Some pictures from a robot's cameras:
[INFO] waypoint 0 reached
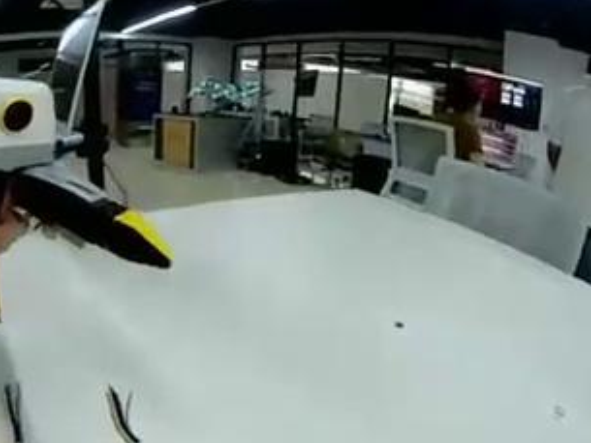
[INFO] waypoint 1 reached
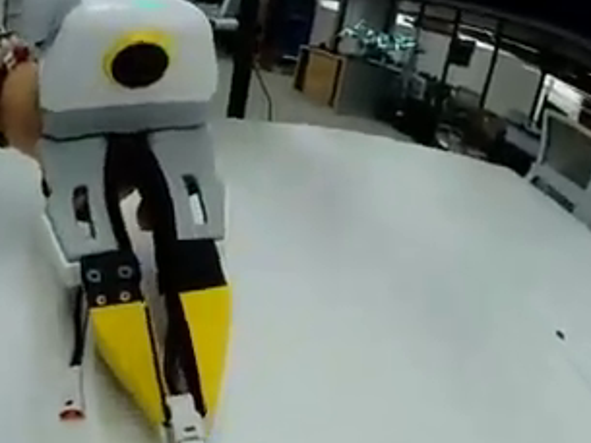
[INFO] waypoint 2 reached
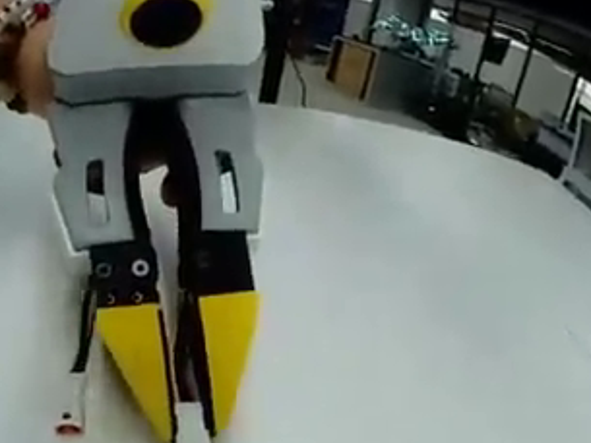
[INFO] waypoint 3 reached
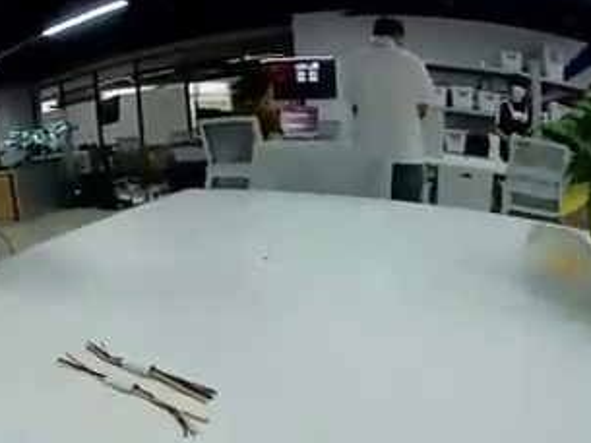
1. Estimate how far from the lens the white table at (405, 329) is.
Looking through the camera, the white table at (405, 329) is about 1.4 feet away.
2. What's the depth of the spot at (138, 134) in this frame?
The camera sees the spot at (138, 134) at a depth of 17.5 feet.
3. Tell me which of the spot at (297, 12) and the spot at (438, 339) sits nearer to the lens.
Of the two, the spot at (297, 12) and the spot at (438, 339), the one nearest the camera is the spot at (438, 339).
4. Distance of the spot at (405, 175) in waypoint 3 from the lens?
From where the picture was taken, the spot at (405, 175) in waypoint 3 is about 8.2 feet away.
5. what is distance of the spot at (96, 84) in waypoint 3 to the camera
The camera's distance to the spot at (96, 84) in waypoint 3 comes out to 17.0 feet.
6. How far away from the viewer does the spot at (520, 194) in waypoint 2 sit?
The distance between the lens and the spot at (520, 194) in waypoint 2 is 2.0 feet.
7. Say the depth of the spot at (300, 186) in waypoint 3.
The camera sees the spot at (300, 186) in waypoint 3 at a depth of 4.2 feet.
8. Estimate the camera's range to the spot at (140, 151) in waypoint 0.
The spot at (140, 151) in waypoint 0 lies at roughly 18.3 feet from the camera.
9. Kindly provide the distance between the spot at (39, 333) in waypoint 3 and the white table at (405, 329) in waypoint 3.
Measured in 3D, the distance from the spot at (39, 333) in waypoint 3 to the white table at (405, 329) in waypoint 3 is 1.4 feet.
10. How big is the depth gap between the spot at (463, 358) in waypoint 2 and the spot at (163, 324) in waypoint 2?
Relative to the camera, the spot at (463, 358) in waypoint 2 is deeper than the spot at (163, 324) in waypoint 2 by 0.3 feet.
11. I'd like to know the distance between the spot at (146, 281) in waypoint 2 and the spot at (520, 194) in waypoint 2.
Measured in 3D, the distance from the spot at (146, 281) in waypoint 2 to the spot at (520, 194) in waypoint 2 is 2.1 feet.
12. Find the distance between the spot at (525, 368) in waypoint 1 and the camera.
The spot at (525, 368) in waypoint 1 lies at roughly 0.9 feet from the camera.
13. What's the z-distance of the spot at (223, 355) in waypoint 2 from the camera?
The camera sees the spot at (223, 355) in waypoint 2 at a depth of 0.4 feet.
